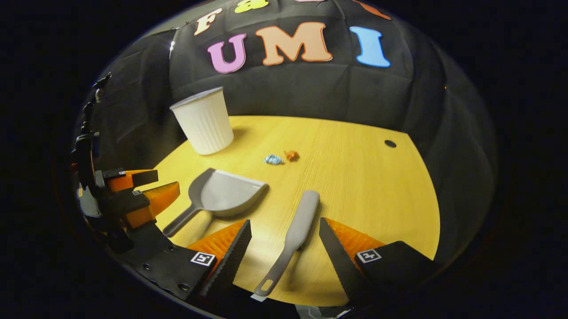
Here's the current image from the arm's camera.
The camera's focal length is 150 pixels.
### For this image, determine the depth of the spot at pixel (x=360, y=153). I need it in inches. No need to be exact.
16 inches.

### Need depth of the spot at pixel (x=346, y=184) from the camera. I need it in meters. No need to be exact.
0.32 meters.

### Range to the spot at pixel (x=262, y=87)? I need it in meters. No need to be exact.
0.58 meters.

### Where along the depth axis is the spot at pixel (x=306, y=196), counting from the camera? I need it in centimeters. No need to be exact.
26 centimeters.

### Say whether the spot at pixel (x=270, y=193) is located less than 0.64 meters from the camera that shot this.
Yes.

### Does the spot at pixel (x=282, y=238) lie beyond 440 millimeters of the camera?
No.

